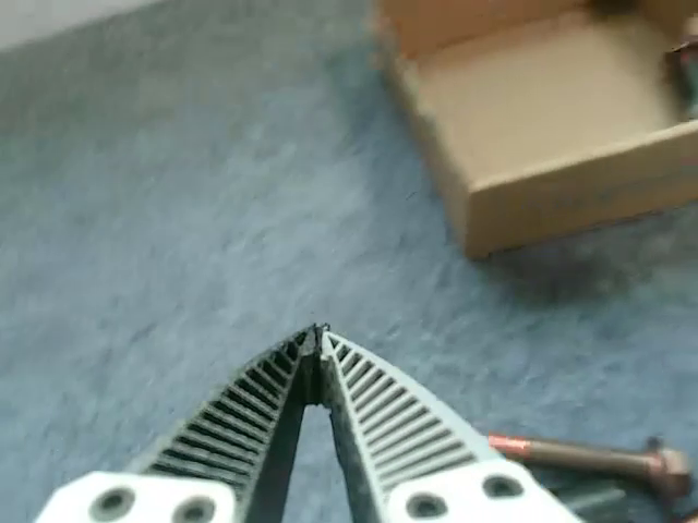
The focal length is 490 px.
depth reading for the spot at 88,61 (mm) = 362
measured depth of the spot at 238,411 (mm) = 96
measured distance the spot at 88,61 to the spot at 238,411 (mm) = 362
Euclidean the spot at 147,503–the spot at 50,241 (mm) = 252
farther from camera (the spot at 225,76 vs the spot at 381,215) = spot at 225,76
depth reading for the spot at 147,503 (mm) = 70
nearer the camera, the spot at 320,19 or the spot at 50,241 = spot at 50,241
